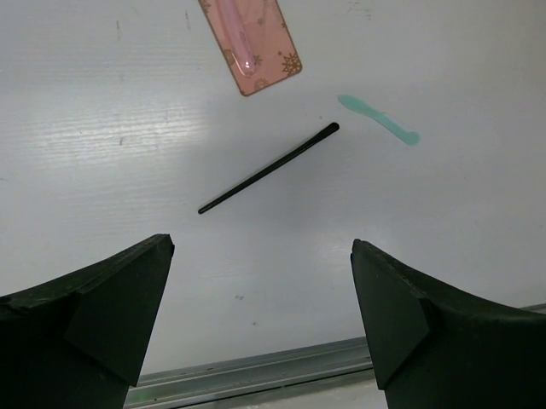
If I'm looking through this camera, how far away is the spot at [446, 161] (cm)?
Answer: The spot at [446, 161] sits about 39.6 cm away.
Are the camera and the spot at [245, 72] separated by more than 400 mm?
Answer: no
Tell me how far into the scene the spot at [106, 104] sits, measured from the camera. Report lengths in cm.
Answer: Looks like 32.2 cm.
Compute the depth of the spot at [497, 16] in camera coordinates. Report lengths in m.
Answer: I'd estimate 0.366 m.
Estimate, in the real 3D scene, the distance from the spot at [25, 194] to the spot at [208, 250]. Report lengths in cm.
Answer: Straight line: 19.0 cm.
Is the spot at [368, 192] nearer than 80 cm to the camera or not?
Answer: yes
